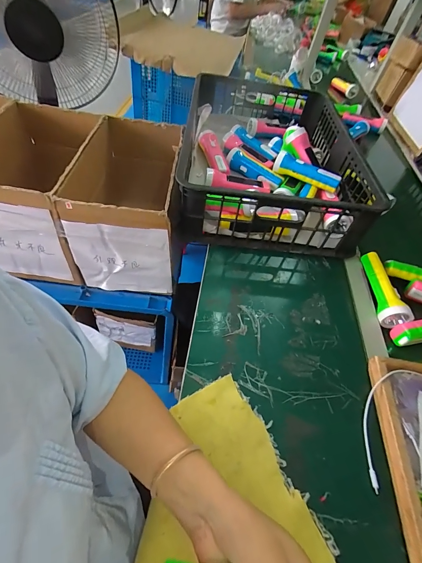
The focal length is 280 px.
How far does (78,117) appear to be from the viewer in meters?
0.708

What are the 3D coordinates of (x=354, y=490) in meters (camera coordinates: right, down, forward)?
(0.180, 0.263, 0.351)

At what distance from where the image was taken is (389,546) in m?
0.322

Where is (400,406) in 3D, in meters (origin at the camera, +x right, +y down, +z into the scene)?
(0.277, 0.183, 0.407)

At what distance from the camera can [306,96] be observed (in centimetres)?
85.1

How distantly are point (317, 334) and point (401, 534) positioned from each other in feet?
0.854

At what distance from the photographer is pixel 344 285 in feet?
1.861

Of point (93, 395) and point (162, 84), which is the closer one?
point (93, 395)

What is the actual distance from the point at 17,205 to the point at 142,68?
1034 millimetres

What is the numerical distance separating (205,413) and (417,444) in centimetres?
28.3

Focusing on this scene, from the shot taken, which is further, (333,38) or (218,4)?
(333,38)

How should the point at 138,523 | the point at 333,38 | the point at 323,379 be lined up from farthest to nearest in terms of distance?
the point at 333,38, the point at 323,379, the point at 138,523

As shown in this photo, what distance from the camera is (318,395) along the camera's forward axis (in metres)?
0.421

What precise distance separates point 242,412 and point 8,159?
3.002 feet

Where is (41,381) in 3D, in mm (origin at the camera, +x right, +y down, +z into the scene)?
(-122, 72, 200)

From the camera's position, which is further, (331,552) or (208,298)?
(208,298)

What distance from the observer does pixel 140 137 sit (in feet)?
2.425

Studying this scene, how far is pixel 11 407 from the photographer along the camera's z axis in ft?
0.564

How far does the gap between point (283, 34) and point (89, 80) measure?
1.370m

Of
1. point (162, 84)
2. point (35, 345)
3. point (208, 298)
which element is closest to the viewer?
point (35, 345)

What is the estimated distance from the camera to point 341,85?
1.295 meters

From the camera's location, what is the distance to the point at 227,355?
44.4 centimetres

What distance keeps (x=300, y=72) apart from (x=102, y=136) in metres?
0.912
